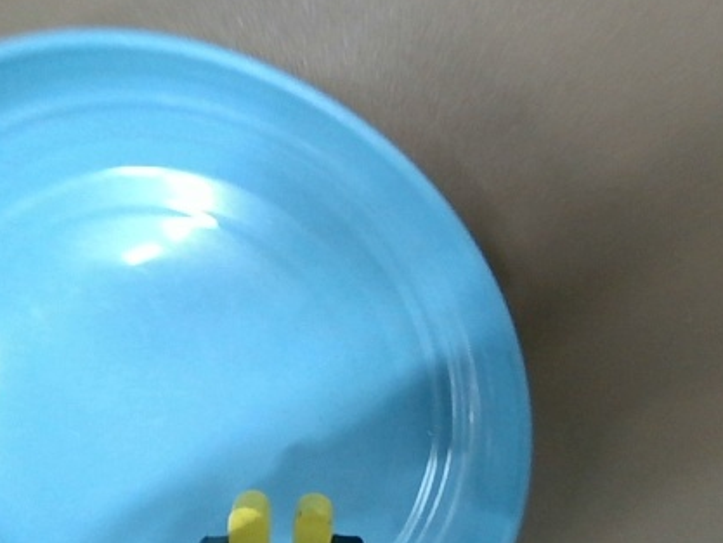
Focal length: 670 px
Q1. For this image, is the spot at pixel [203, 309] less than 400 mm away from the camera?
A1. yep

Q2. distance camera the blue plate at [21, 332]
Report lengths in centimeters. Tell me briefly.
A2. From the lens, the blue plate at [21, 332] is about 17.2 cm away.

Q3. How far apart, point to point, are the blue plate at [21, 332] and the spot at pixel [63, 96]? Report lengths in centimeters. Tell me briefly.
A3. Going straight from the blue plate at [21, 332] to the spot at pixel [63, 96] covers 6.3 cm.

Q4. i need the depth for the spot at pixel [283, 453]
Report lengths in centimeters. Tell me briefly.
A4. The spot at pixel [283, 453] lies at roughly 17.8 cm from the camera.

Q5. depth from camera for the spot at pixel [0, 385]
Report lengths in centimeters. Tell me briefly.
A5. The camera is separated from the spot at pixel [0, 385] by 17.5 cm.

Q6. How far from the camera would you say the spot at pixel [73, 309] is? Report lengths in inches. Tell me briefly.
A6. Looking through the camera, the spot at pixel [73, 309] is about 6.7 in away.

